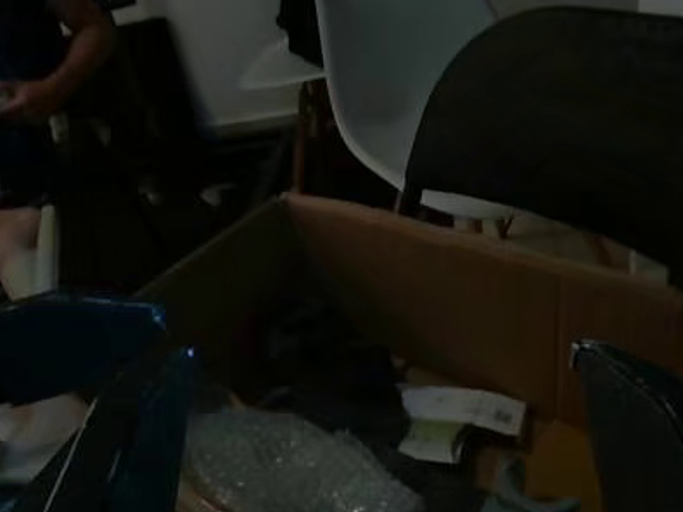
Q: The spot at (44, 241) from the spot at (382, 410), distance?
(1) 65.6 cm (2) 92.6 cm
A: (1)
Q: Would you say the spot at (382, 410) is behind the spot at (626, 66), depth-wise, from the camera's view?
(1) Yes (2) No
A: (1)
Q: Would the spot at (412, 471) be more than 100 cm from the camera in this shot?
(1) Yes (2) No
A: (2)
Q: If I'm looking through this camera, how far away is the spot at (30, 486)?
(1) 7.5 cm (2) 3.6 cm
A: (1)
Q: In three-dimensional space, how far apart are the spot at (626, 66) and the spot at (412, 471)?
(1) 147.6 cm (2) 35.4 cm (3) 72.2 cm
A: (2)
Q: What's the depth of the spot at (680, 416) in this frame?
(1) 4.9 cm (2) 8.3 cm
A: (2)
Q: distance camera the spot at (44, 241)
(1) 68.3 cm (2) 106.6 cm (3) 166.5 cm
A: (2)
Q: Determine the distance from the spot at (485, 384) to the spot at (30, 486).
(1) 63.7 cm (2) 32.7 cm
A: (1)
